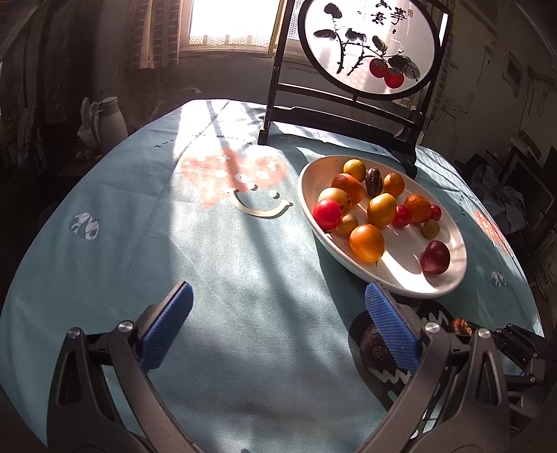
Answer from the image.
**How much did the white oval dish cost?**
The photo can't tell me that.

**Camera distance of point <431, 140> in m?**
It's roughly 0.958 m from the lens.

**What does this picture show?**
It shows a robot gripper in front of a blue-covered table with a white dish of colorful fruit on it.

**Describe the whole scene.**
A table covered with a light blue cloth holds a white oval dish of red, orange, yellow and dark fruit, with a black-framed round decorative panel standing behind it. Two dark gripper fingers with blue pads reach in from the bottom of the view. Sunlight from a window at the back falls across the table, while the rest of the room is dim.

